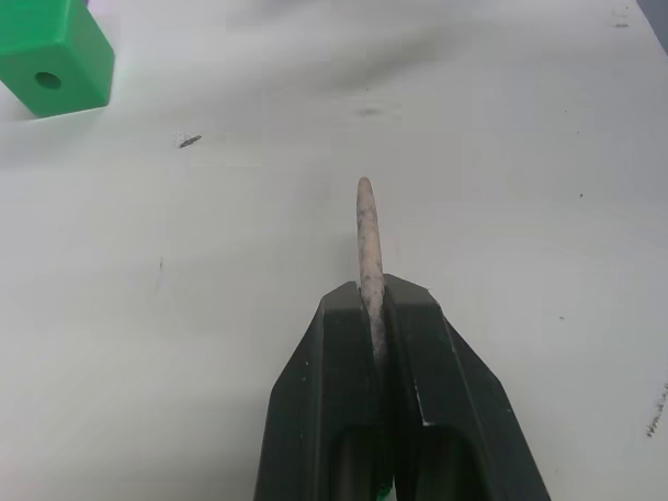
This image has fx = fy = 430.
Q1. Which is more close to camera, the surface at (403, 144) or the surface at (444, 333)?
A1. The surface at (444, 333)

Q2. What depth does the camera see the surface at (647, 66) at in cm? Round it.
A2. 15 centimeters

Q3. In this picture, how far from the camera is the surface at (215, 14) in cm? Round it.
A3. 18 centimeters

Q4. The surface at (178, 277) or the surface at (49, 126), which one's closer?
A4. The surface at (178, 277)

Q5. Quick check: how far is the surface at (647, 66) from the surface at (444, 333) in cm? Round it.
A5. 14 centimeters

